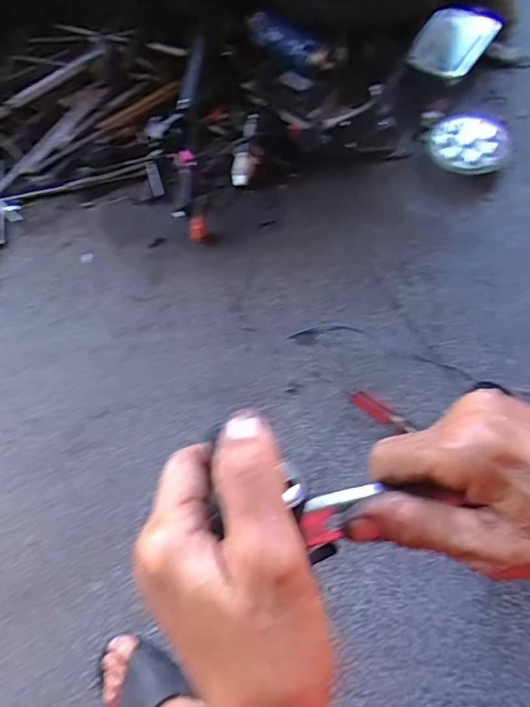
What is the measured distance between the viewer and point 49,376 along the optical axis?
0.802 m

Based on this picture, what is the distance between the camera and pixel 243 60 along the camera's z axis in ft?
3.063

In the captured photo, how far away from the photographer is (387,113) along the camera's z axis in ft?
2.848

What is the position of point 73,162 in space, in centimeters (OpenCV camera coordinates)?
(-35.0, -35.0, 91.8)

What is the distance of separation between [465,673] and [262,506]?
0.609 meters

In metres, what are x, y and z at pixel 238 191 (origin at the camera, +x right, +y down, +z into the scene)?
(-0.047, -0.291, 0.899)

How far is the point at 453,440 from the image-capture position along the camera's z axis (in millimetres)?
194

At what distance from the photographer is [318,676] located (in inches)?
6.44

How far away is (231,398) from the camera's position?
762 millimetres

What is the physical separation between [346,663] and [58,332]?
642 mm

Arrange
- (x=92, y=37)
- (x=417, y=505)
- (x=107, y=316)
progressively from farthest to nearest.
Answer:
(x=92, y=37), (x=107, y=316), (x=417, y=505)

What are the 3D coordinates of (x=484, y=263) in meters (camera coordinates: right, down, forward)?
(0.343, -0.140, 0.784)

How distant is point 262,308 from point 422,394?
27.9 cm

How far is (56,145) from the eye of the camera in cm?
91.9

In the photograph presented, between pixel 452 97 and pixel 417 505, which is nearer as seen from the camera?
pixel 417 505

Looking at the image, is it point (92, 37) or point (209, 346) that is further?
point (92, 37)

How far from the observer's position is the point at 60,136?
0.922 meters

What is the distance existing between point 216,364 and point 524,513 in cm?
62.3

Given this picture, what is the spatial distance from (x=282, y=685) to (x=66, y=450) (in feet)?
2.196

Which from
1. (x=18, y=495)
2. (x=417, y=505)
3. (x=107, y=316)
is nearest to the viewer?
(x=417, y=505)

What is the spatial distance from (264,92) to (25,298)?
0.564m

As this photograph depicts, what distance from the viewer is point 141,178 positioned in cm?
90.8

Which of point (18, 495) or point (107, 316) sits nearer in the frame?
point (18, 495)
